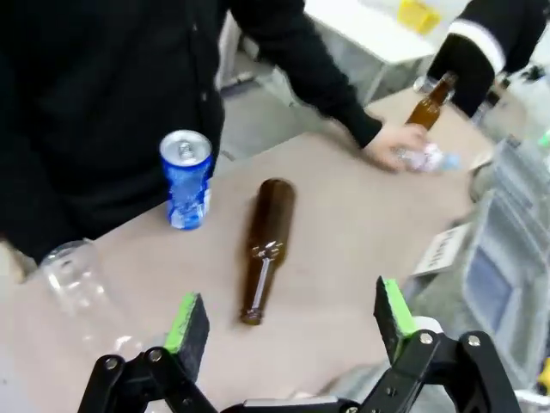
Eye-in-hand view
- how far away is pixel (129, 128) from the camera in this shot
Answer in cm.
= 34.0
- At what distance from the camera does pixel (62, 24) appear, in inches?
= 7.6
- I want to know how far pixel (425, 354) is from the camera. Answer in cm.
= 8.1
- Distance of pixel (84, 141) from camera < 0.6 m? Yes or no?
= yes
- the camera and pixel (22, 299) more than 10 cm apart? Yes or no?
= yes
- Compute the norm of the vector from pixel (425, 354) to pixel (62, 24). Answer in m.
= 0.337
